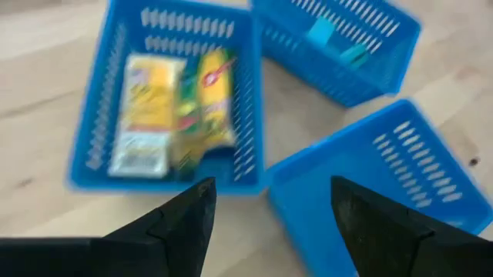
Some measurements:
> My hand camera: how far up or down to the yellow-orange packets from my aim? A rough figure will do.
up: 14 mm
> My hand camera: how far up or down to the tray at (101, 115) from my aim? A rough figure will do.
up: 15 mm
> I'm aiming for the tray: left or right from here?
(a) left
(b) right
(a)
